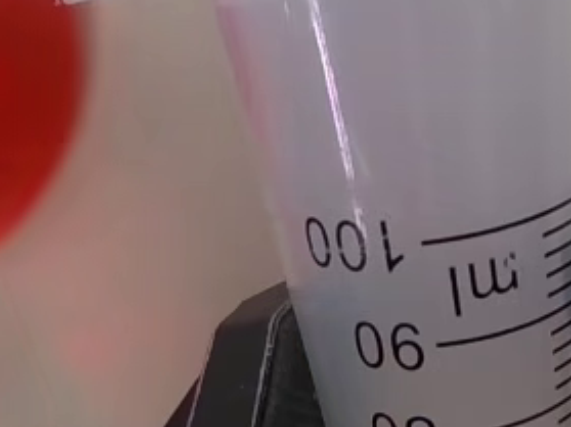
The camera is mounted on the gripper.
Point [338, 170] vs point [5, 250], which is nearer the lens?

Point [338, 170].

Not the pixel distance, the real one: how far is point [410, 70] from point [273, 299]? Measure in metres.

0.028 m.

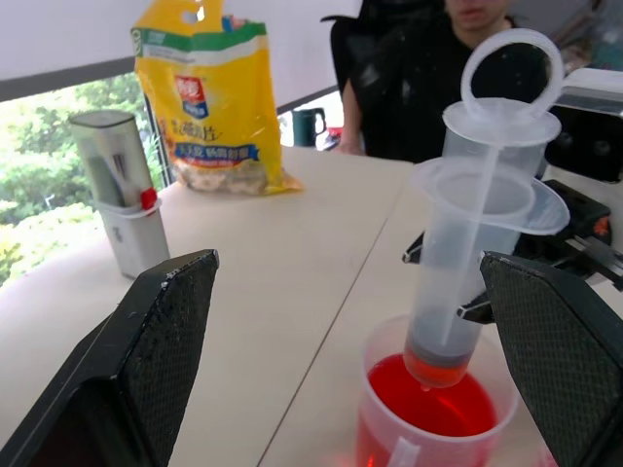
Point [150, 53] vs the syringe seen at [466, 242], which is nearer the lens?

The syringe seen at [466, 242].

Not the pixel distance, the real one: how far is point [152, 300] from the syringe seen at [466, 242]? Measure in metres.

0.122 m.

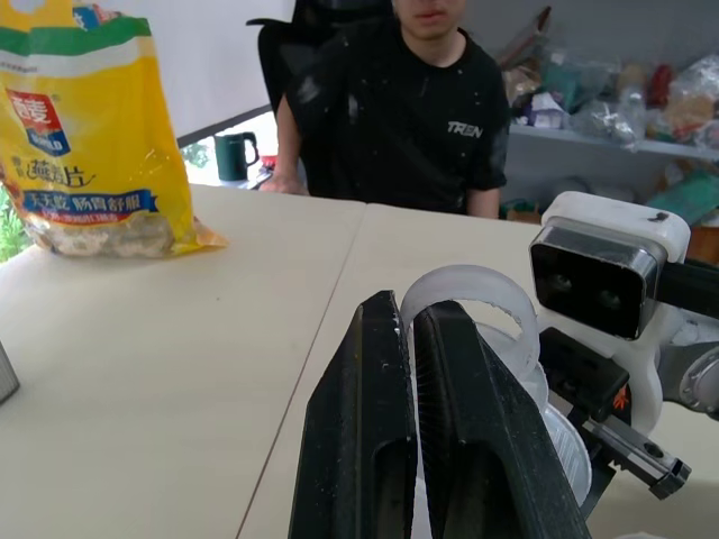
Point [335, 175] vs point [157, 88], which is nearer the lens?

Point [157, 88].

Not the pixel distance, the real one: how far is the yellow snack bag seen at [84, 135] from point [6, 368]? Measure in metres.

0.222 m.

